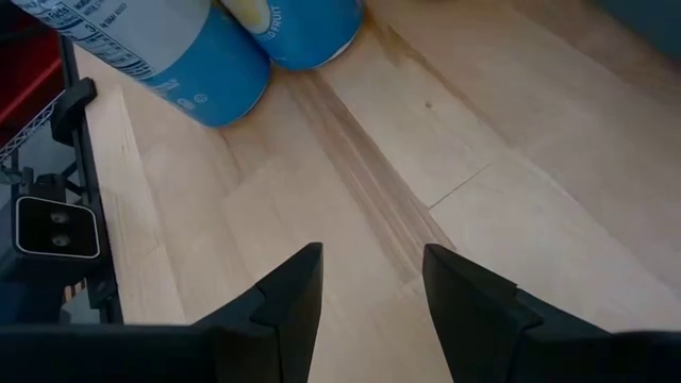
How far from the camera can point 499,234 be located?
138 millimetres

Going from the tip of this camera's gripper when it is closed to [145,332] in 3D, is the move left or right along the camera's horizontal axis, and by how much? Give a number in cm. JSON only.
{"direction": "left", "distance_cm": 3.1}

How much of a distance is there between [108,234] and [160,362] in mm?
248

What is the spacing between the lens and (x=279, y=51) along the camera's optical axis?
7.35 inches

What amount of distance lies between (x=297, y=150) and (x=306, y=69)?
2.11 inches

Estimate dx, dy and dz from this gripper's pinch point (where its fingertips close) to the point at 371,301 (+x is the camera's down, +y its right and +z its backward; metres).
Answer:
(0.028, 0.003, -0.041)

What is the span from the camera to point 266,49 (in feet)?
0.621

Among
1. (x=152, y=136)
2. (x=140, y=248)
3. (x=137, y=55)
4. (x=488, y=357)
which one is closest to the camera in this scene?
(x=488, y=357)

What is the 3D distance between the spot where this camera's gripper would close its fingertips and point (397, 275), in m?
0.046

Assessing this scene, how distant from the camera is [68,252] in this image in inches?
8.07

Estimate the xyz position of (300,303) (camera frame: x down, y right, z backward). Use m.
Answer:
(0.023, -0.008, -0.072)

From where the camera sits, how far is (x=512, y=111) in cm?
15.1

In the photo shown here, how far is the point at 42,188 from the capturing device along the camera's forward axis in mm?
226

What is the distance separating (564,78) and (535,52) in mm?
18

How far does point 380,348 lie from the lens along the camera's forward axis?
0.470 feet

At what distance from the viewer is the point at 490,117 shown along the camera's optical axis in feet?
0.505

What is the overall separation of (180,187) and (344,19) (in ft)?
0.470

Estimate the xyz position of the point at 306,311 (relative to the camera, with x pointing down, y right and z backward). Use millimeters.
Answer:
(27, -8, -78)

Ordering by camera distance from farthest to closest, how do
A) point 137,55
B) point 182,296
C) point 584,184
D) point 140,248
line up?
point 140,248 → point 182,296 → point 137,55 → point 584,184

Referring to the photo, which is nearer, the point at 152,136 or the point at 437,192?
the point at 437,192

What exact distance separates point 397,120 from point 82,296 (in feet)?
0.754

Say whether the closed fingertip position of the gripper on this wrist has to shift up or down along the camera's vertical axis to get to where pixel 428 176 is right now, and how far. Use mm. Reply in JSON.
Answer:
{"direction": "up", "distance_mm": 27}

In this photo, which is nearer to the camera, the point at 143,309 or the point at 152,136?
the point at 143,309

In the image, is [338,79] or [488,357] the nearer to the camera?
[488,357]

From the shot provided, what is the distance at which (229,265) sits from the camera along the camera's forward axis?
0.616 ft

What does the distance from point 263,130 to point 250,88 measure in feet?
0.081

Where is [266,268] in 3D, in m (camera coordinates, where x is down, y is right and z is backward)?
(0.038, -0.038, -0.177)
